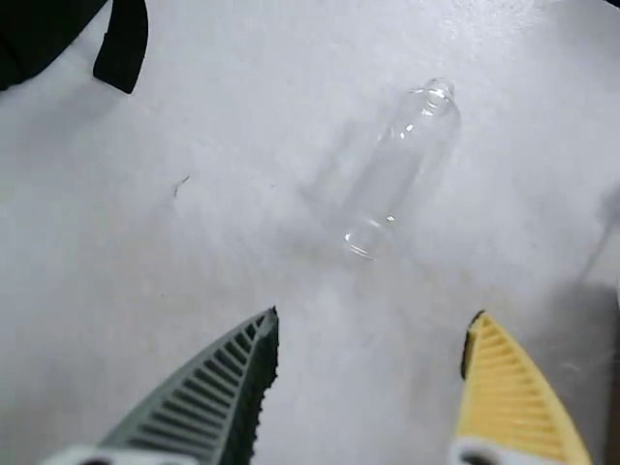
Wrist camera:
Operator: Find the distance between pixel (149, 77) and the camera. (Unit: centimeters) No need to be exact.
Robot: Looks like 26 cm.
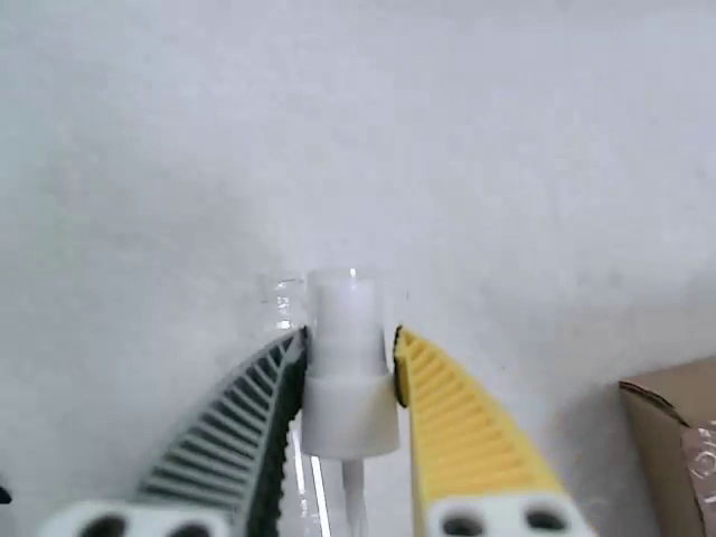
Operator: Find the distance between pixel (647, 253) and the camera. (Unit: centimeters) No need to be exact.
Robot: Looks like 21 cm.
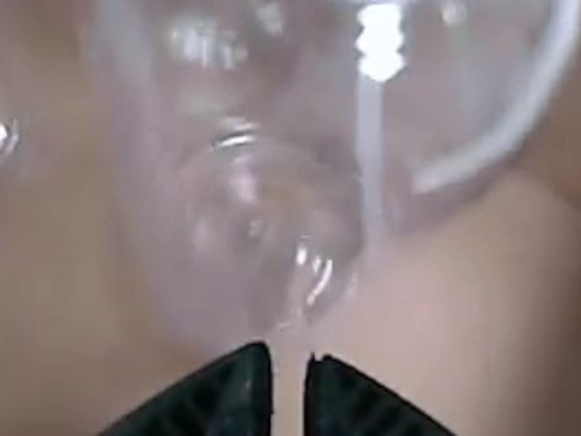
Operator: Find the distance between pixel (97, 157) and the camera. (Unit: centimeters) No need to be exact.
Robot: Looks like 19 cm.
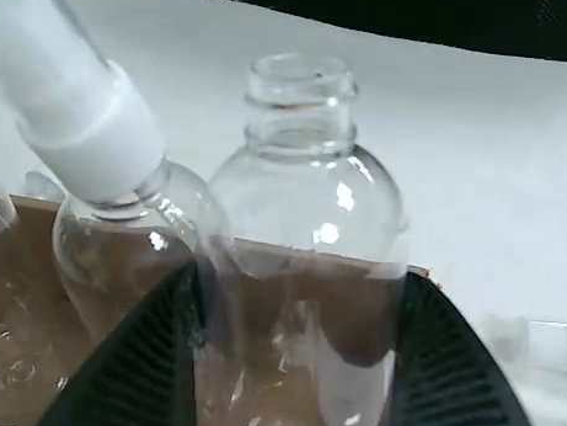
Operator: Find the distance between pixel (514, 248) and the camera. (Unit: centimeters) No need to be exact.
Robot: Looks like 26 cm.
